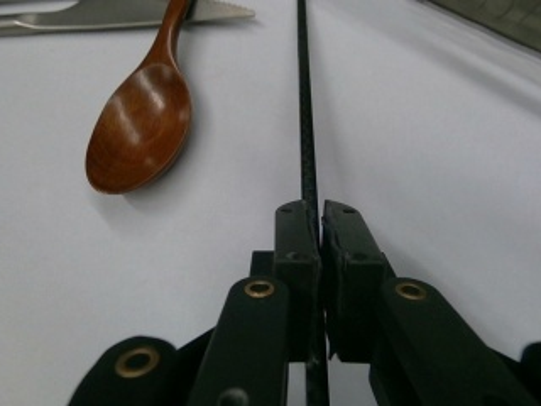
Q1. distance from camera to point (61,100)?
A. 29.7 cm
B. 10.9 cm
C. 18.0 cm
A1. C

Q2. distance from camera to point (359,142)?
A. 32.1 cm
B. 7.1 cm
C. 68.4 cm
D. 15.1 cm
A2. D

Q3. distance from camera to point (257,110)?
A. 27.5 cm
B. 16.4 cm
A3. B

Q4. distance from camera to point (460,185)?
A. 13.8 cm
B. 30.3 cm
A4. A

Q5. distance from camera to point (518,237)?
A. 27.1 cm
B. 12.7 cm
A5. B

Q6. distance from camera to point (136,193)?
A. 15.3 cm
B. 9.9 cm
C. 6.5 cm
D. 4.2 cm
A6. A

